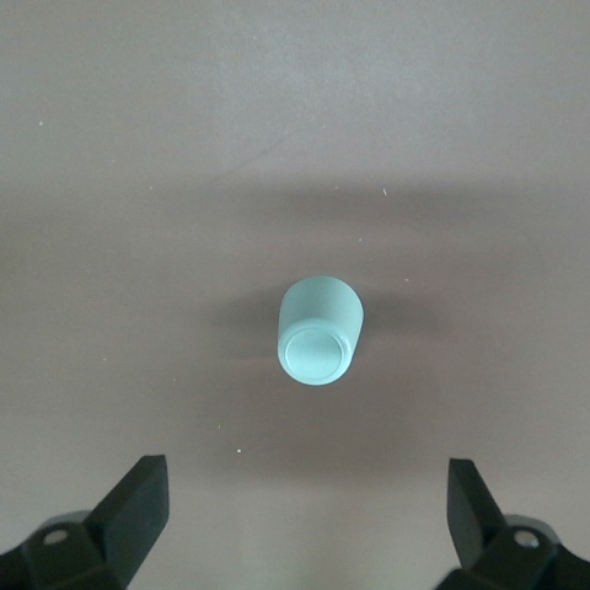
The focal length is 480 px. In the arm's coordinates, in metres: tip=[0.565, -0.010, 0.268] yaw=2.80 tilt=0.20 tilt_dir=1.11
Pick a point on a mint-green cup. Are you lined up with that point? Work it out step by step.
Mint-green cup: at (321, 314)
Where the gripper would land: (336, 269)
Offset right in the picture ≈ -0.010 m
Offset up in the picture ≈ -0.017 m
Picture right, in the arm's axes = (cos(yaw), sin(yaw)) = (cos(2.80), sin(2.80)) = (-0.942, 0.335)
Picture up, in the arm's axes = (-sin(yaw), cos(yaw)) = (-0.335, -0.942)
Move = offset right × picture right + offset up × picture up = -0.010 × (-0.942, 0.335) + (-0.017) × (-0.335, -0.942) = (0.015, 0.013) m
New position = tip + move = (0.565, -0.010) + (0.015, 0.013) = (0.580, 0.003) m
Length of the move = √(0.015² + 0.013²) = 0.01985 m
Lined up (within 0.02 m)? 0.01985 < 0.02, so yes
